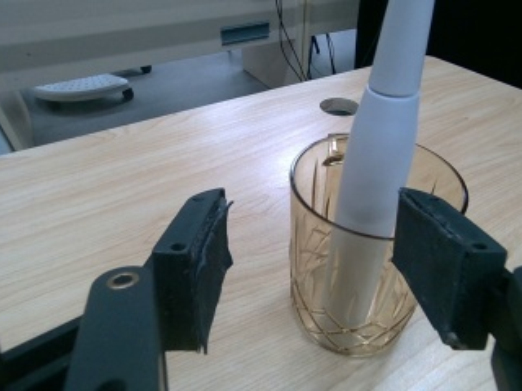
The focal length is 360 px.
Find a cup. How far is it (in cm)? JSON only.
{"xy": [362, 339], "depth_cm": 18.9}
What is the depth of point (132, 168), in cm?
33.1
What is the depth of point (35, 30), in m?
1.037
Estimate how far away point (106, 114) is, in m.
1.568
